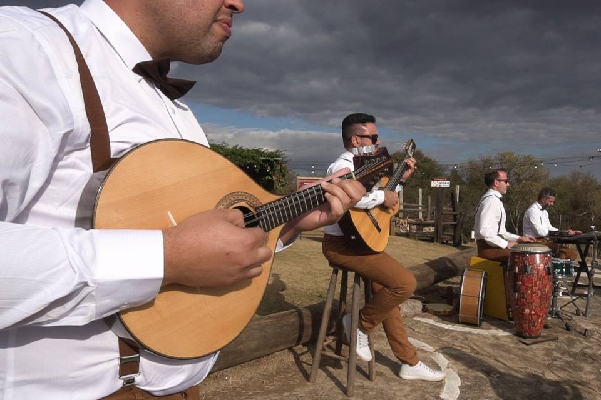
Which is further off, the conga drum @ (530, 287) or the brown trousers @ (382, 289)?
conga drum
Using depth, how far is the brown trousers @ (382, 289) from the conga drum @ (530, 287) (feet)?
5.2
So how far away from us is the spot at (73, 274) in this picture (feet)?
3.4
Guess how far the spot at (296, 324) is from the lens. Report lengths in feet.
11.0
